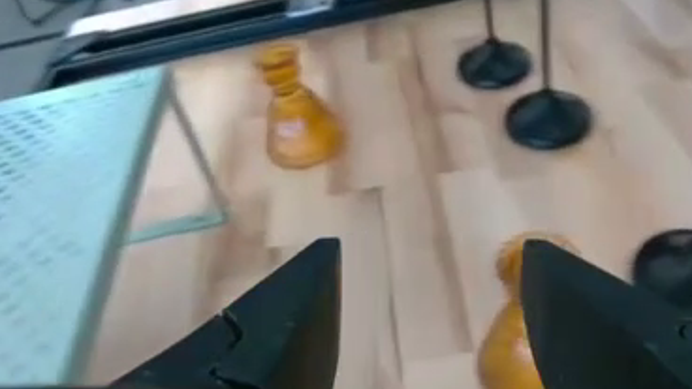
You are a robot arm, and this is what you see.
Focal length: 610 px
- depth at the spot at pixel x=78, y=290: 26 cm
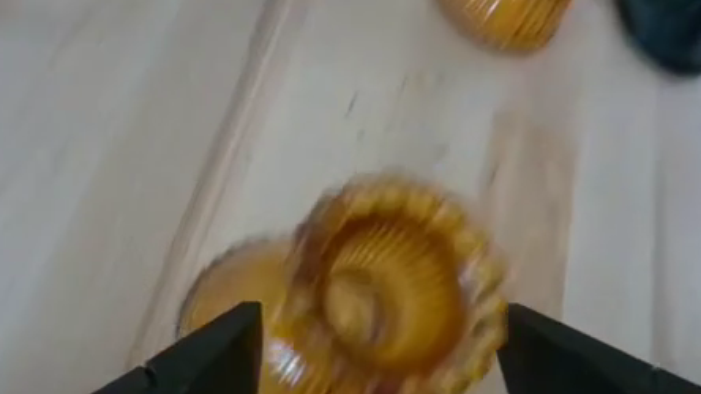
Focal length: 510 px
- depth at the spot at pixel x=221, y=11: 19 cm
